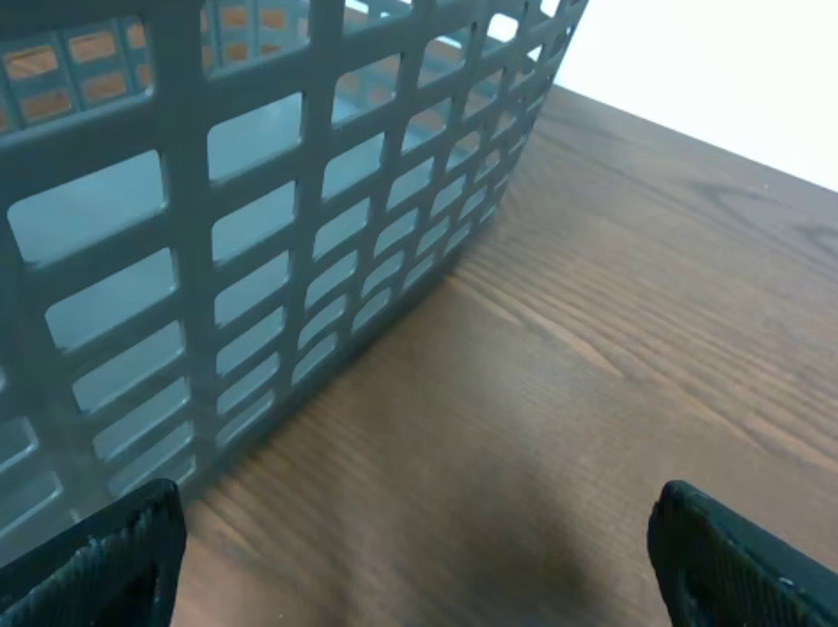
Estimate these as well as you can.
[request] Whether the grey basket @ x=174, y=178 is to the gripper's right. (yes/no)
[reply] no
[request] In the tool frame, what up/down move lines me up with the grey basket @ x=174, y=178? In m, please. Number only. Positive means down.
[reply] -0.047
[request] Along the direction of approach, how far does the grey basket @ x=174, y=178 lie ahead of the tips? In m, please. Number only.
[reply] 0.036
